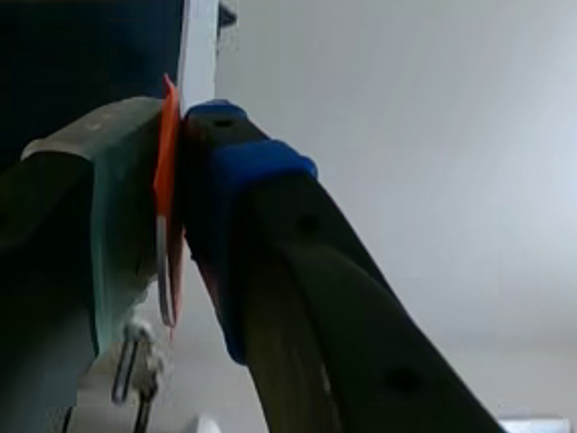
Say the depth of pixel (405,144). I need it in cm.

161.5 centimeters

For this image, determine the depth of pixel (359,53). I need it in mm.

1373 millimeters

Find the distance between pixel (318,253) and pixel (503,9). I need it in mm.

1289 millimeters

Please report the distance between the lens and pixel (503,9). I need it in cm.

127.8 centimeters

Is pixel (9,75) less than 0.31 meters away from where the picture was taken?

no

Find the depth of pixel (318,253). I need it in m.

0.086 meters

